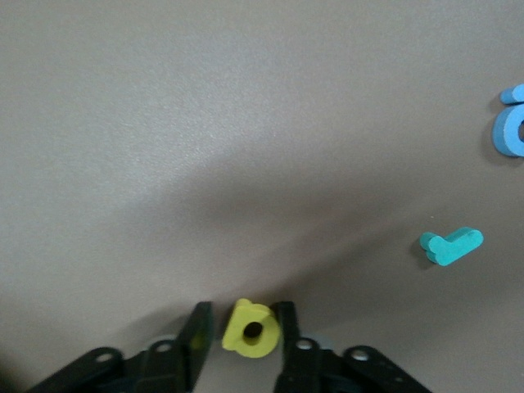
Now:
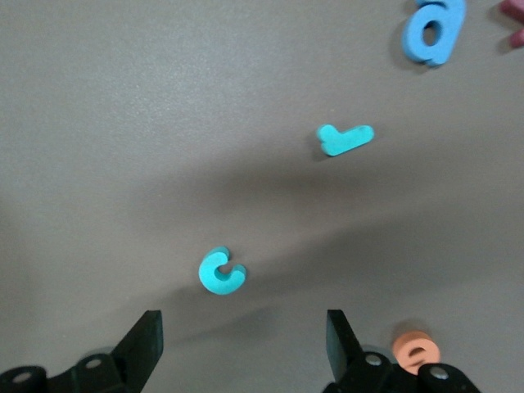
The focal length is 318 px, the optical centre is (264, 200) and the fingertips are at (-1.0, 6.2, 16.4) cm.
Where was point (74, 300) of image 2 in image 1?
out of view
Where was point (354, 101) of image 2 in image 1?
[452, 203]
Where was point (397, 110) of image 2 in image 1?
[498, 206]
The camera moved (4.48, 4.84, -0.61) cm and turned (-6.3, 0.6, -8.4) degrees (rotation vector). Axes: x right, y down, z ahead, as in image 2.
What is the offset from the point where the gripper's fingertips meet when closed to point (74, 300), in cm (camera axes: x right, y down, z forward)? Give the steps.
Match in image 1: out of view, so can't triangulate
Depth by eye ~ 17.8 cm
Right of the camera ~ -10.8 cm
Down from the camera ~ 5.7 cm
Offset = (right, down, depth) - fingertips = (-10.8, 5.7, 17.8) - (-1.0, 6.2, 16.4) = (-9.8, -0.5, 1.4) cm
Between the fingers? no
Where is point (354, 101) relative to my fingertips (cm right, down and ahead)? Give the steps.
Match in image 1: (452, 203)
Lens distortion: small
Corrected for the turn = (452, 203) rotated by (6.3, -0.6, 8.4) degrees = (448, 195)
Shift in x = 448 - 354 = 94 px
Pixels from centre = 448 - 264 = 184 px
Depth = (focal length * move right - pixels from centre * move ahead) / shift = (318 * 4.48 - 184 * (-0.61)) / 94 = (1424.64 - (-112.24)) / 94 = 1536.88 / 94 = 16.3 cm
Right of the camera = (x - centre x) * depth / focal length = (354 - 264) * 16.3 / 318 = 4.6 cm
Down from the camera = (y - centre y) * depth / focal length = (101 - 200) * 16.3 / 318 = -5.1 cm
Offset = (right, down, depth) - fingertips = (4.6, -5.1, 16.3) - (-1.0, 6.2, 16.4) = (5.6, -11.3, -0.1) cm
Between the fingers? no
